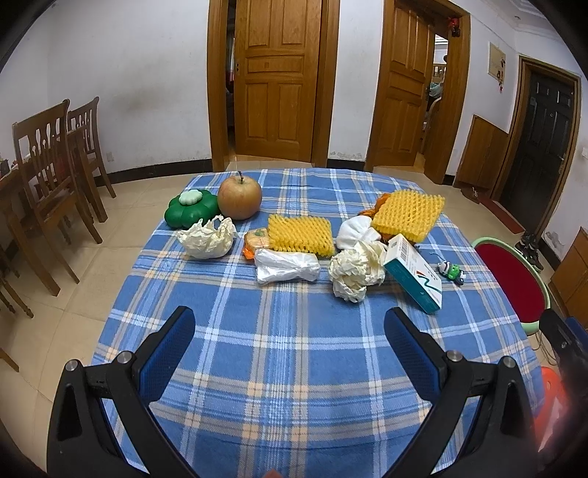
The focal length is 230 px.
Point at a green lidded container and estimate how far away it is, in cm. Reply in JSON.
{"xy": [189, 210], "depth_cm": 31.0}
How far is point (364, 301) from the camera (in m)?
0.23
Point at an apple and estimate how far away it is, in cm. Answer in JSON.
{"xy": [239, 197], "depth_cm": 30.4}
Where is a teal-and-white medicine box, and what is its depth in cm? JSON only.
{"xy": [413, 278], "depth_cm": 20.3}
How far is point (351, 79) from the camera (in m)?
1.37
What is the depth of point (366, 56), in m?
1.23
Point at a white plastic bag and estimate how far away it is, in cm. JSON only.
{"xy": [287, 267], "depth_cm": 23.8}
